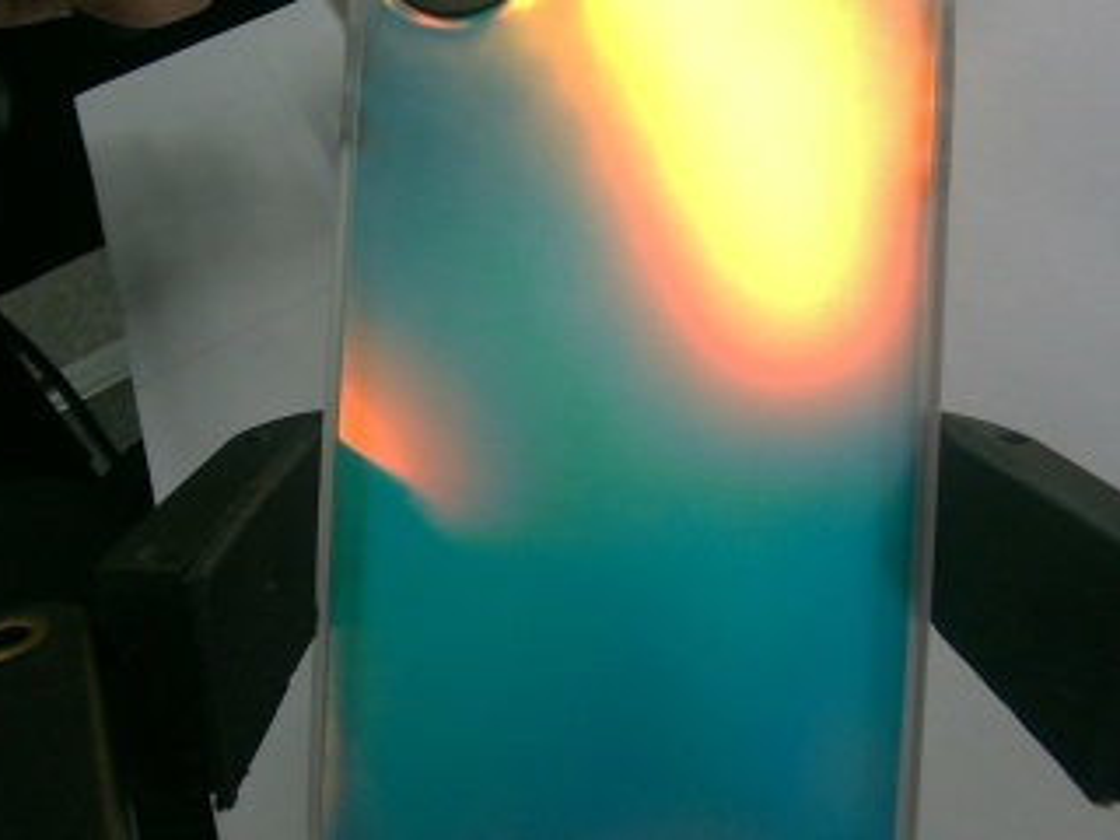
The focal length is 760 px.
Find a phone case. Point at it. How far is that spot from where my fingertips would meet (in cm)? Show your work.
Where the fingertips would meet: pixel (608, 463), depth ≈ 11.2 cm
Phone case: pixel (628, 505), depth ≈ 7.9 cm
Forward = object depth − fingertip depth = 7.9 − 11.2 = -3.3 cm
Right of the fingertips ≈ -0.1 cm
Down from the fingertips ≈ 0.2 cm
Distance = √(forward² + right² + down²) = √((-3.3)² + (-0.1)² + 0.2²) = 3.3 cm
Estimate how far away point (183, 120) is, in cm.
40.9
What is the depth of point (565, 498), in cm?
7.9
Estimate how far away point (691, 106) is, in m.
0.079
